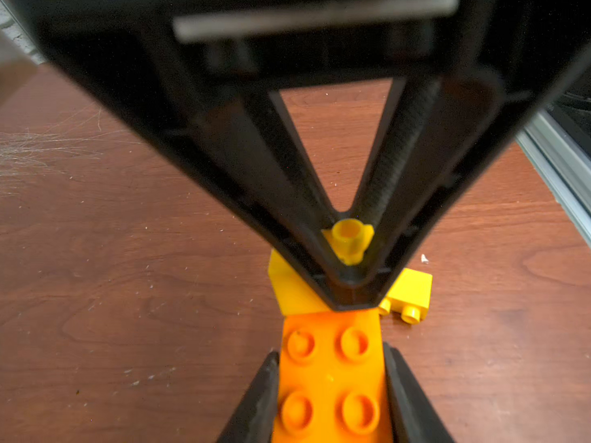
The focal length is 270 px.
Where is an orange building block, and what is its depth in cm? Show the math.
Location: (334, 408)
Edge pixels: (279, 375), (385, 375)
Size in the image = 385 - 279 = 106 px
Actual size ≈ 3.2 cm
Depth = focal length · actual size / size in the image = 270 · 3.2 / 106 = 8.2 cm
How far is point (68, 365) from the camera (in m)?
0.15
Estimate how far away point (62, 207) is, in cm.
23.9
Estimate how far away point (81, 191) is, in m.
0.25
